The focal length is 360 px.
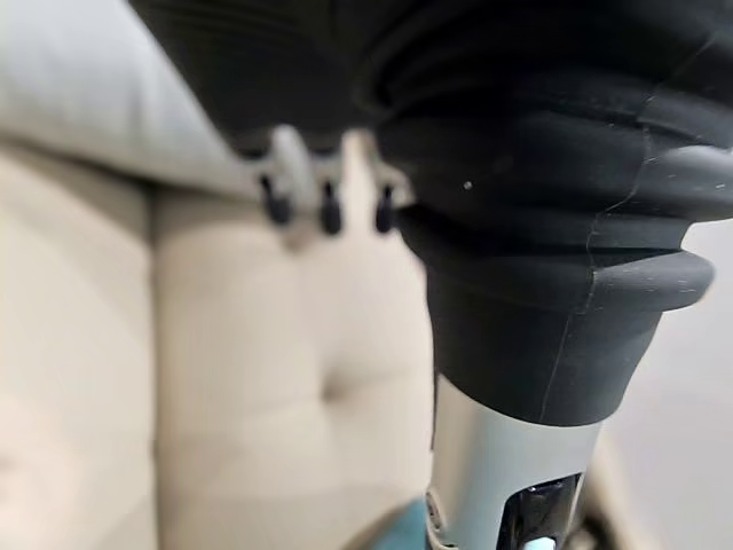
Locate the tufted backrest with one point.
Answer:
(288,379)

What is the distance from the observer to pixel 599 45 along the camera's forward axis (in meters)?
0.045

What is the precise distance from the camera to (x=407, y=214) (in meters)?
0.074

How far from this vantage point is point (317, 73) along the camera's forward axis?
7.9cm

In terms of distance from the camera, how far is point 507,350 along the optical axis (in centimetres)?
6.9

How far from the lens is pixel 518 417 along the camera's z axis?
0.075 m

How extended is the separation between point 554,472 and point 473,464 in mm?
18

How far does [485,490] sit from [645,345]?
47mm

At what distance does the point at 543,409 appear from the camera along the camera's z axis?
7.3cm

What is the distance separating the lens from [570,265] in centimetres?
5.8

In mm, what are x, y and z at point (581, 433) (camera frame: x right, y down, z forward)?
(44, 29, 77)

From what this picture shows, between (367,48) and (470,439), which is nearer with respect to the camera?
(367,48)

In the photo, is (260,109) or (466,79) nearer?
(466,79)

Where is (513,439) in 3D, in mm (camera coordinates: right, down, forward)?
(30, 31, 77)

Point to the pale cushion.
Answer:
(104, 93)

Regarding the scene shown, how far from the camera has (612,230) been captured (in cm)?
5.8

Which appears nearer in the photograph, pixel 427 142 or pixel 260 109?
pixel 427 142
